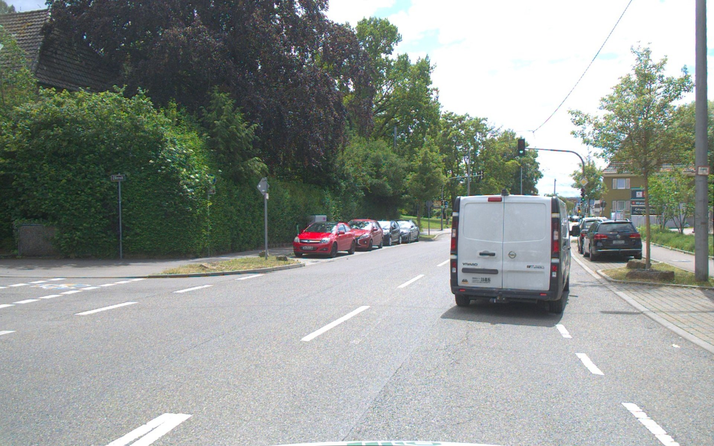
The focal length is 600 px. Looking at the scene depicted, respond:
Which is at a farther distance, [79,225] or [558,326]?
[79,225]

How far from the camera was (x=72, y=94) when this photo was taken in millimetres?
23212

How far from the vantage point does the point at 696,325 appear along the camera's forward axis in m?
8.94

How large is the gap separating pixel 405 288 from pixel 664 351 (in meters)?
6.47

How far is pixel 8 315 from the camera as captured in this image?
10.4 meters

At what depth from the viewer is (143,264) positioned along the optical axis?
19730 mm

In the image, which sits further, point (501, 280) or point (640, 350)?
point (501, 280)

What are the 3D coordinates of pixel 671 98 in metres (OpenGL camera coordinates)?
(8.44, 3.15, -16.40)

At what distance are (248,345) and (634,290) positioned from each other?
958 centimetres

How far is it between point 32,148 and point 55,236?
294 centimetres

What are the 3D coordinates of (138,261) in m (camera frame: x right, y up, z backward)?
(-7.79, -1.38, -20.84)

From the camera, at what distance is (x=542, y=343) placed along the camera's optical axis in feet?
24.8

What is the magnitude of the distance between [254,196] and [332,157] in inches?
492

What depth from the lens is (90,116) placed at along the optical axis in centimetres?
2065

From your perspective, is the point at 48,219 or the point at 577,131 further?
the point at 48,219

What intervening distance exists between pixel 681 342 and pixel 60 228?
746 inches

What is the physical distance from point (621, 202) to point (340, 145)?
53.0 metres

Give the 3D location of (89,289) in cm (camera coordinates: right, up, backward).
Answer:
(-626, -154, -1377)

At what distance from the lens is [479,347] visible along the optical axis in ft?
24.0

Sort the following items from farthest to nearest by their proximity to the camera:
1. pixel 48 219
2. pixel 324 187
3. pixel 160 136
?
pixel 324 187
pixel 48 219
pixel 160 136

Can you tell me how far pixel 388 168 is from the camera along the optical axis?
148 feet

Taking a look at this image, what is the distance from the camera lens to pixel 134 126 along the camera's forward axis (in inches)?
830

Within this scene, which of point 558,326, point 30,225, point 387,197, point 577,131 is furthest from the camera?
point 387,197
